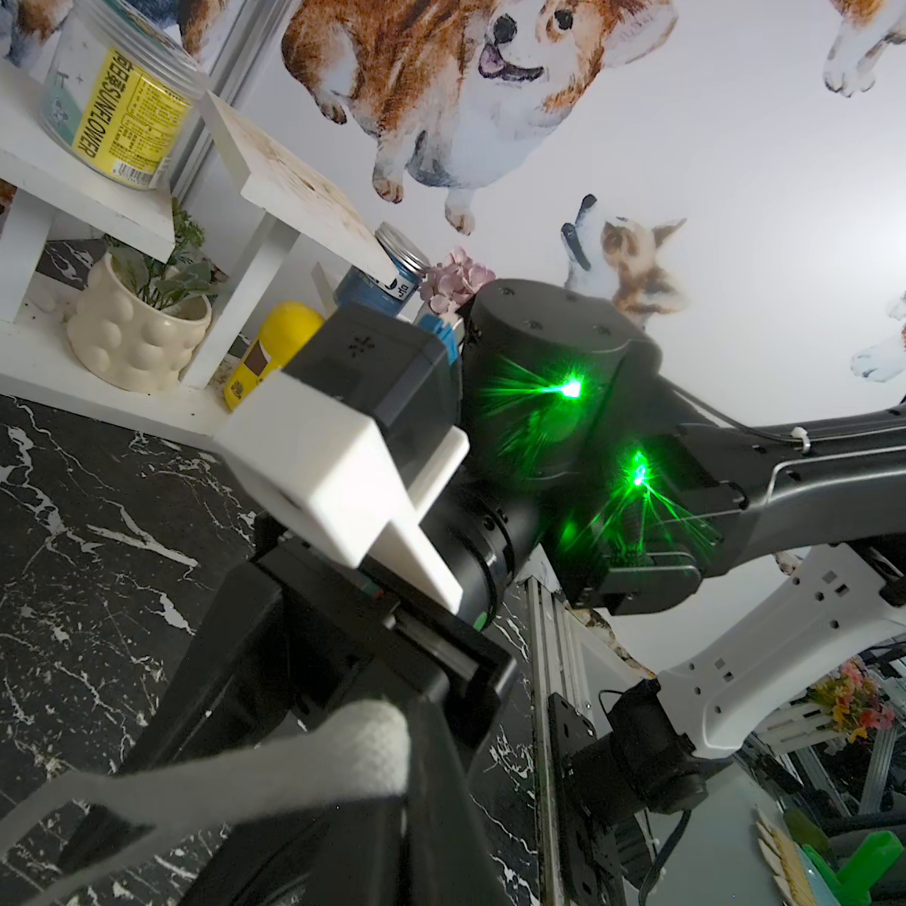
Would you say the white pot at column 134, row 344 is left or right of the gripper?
Left
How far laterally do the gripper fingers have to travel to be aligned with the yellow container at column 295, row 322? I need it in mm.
108 mm to the left
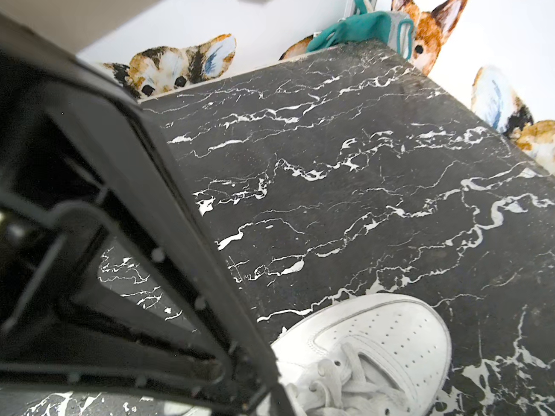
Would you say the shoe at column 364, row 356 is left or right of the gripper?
Right
